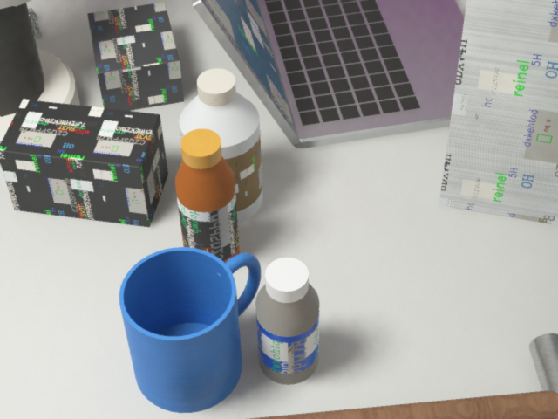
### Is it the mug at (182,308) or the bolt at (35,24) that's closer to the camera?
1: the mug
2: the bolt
1

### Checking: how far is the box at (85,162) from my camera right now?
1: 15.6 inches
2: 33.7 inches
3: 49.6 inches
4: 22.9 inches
2

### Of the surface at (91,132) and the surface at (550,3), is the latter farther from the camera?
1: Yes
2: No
2

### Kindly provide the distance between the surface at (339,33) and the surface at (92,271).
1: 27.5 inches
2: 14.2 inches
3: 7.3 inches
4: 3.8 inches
2

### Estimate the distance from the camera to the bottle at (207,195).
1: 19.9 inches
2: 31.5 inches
2

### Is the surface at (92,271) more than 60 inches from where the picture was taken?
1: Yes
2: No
2

